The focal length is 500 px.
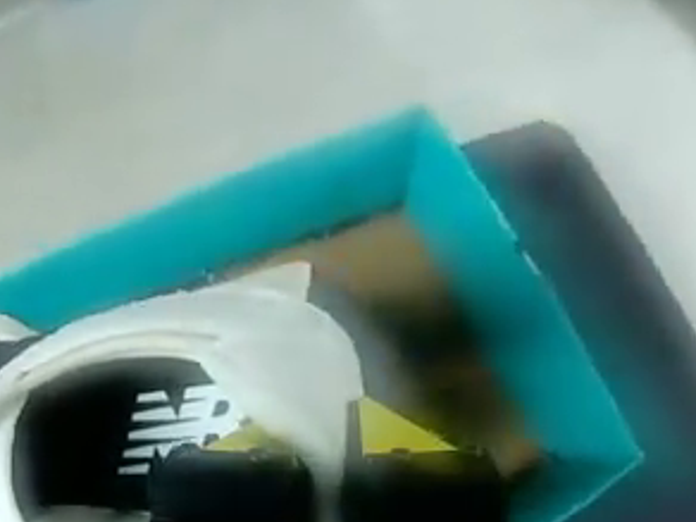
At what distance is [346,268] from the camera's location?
1.476 feet

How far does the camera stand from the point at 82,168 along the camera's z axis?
1.401 meters

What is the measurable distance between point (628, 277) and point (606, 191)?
3.92 inches

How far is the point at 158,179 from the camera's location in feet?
4.550

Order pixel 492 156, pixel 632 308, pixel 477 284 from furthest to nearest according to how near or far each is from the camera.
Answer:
1. pixel 492 156
2. pixel 632 308
3. pixel 477 284

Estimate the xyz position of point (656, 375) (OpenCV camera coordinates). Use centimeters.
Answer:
(30.5, 12.0, 42.5)

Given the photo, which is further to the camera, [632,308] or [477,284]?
[632,308]

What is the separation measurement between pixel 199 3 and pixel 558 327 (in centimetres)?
180.2

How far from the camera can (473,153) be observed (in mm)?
508

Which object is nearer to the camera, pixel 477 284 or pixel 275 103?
pixel 477 284

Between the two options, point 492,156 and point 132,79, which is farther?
point 132,79

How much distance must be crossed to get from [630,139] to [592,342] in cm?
131.1

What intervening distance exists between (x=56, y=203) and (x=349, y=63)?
1033 mm

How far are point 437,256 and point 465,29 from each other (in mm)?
1440

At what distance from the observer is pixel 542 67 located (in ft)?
5.048

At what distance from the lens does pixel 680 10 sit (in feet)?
5.595

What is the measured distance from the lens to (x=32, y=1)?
1.685 metres

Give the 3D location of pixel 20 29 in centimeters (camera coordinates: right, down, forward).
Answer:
(-138.5, -94.1, 162.6)

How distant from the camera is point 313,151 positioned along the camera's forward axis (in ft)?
1.078

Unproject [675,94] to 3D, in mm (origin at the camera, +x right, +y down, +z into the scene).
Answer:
(1235, -593, 1519)

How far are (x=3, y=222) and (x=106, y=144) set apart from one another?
0.433m

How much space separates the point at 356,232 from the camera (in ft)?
1.514

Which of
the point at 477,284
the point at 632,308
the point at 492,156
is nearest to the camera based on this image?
the point at 477,284
